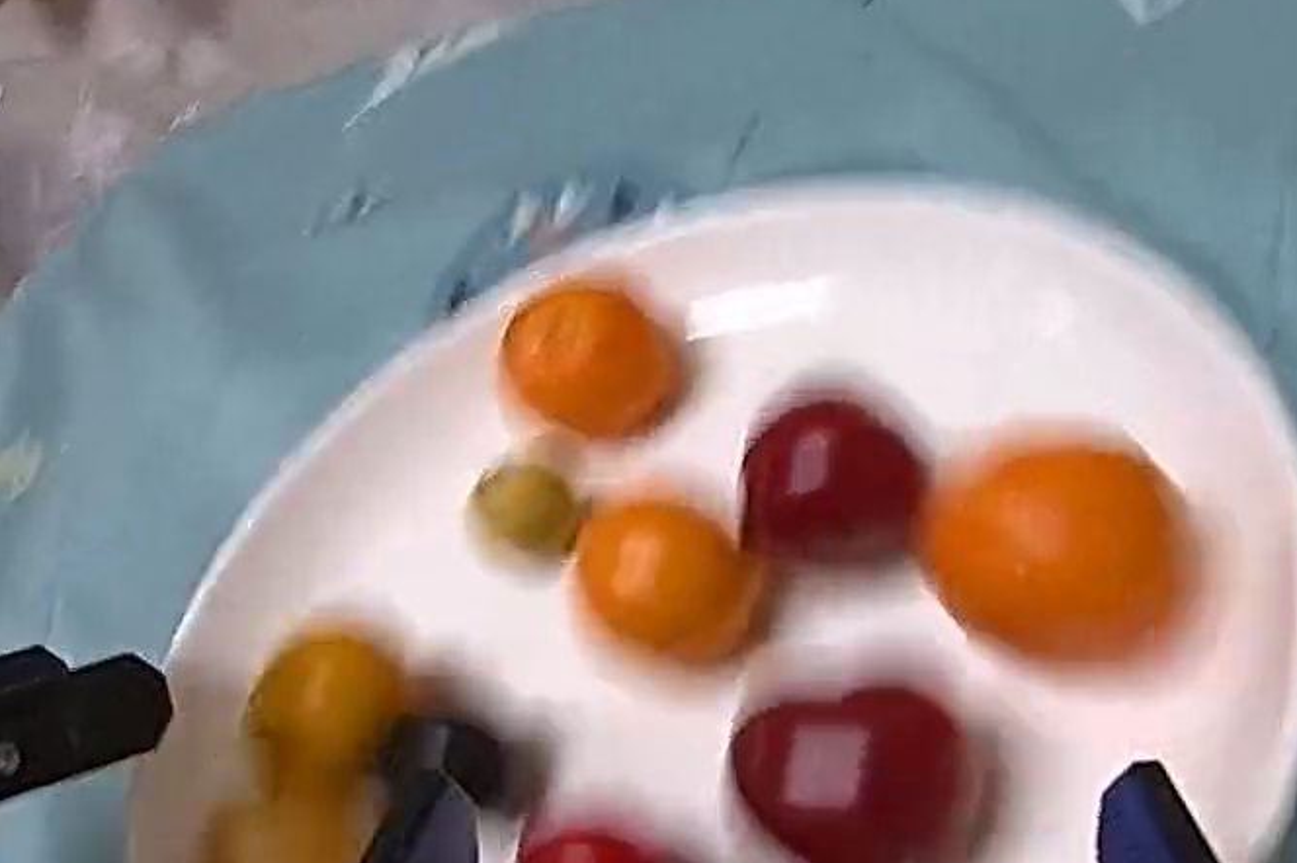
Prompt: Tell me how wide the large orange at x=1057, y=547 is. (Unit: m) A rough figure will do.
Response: 0.05

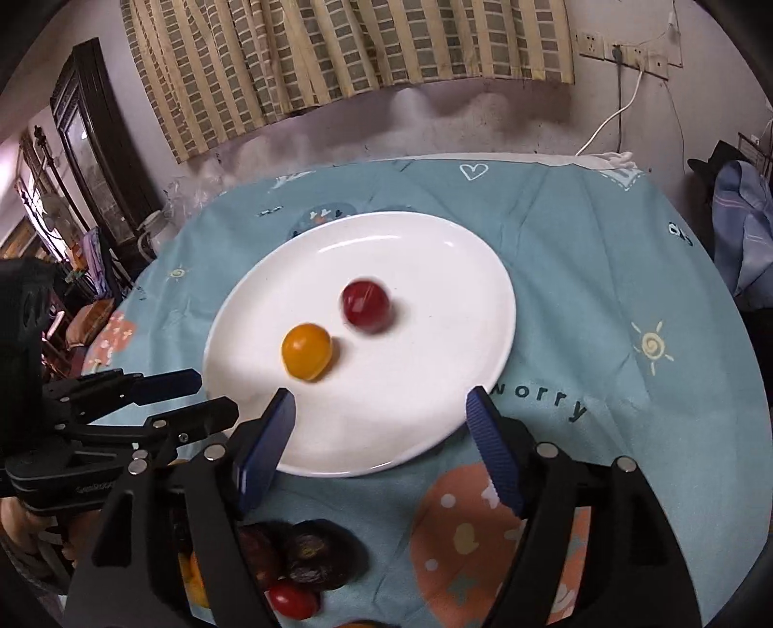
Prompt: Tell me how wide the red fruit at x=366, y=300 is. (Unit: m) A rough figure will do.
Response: 0.04

